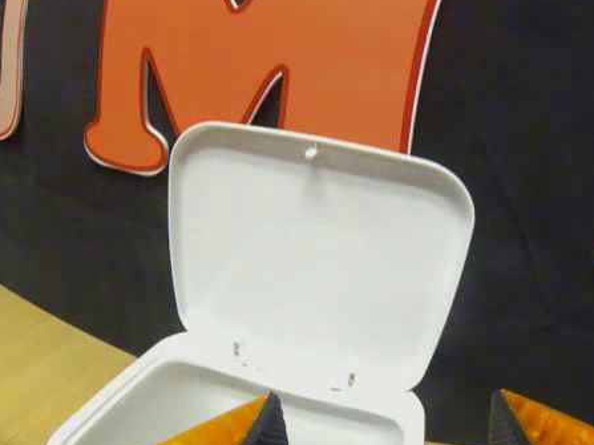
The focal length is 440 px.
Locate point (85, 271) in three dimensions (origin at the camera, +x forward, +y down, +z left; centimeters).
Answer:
(52.5, 7.4, 29.2)

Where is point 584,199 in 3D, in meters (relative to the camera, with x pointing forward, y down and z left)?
(0.259, -0.019, -0.208)

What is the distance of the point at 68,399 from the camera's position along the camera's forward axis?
0.524 meters

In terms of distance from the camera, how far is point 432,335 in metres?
0.252

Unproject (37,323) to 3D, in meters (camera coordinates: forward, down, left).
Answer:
(0.668, 0.209, 0.499)

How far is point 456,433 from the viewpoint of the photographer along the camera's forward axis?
18.02 inches

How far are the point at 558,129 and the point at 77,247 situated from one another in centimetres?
54.3

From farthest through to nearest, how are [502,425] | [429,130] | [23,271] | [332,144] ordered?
[23,271]
[429,130]
[332,144]
[502,425]

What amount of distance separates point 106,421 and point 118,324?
1.223 ft

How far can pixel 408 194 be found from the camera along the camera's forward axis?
21.8cm

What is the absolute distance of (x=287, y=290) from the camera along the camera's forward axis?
0.896 ft

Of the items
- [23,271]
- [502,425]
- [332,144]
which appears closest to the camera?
[502,425]

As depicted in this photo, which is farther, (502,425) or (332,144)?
(332,144)

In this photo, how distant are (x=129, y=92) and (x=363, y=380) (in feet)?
1.087

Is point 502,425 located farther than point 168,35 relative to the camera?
No

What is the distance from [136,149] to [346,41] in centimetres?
22.1

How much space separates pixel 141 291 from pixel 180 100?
27.7 centimetres

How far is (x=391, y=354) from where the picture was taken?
0.268 m

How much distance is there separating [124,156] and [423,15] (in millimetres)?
297

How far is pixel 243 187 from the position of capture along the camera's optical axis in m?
0.250

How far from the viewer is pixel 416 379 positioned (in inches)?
10.59

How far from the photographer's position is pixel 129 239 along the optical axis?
1.454 ft

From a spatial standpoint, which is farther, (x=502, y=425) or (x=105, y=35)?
(x=105, y=35)
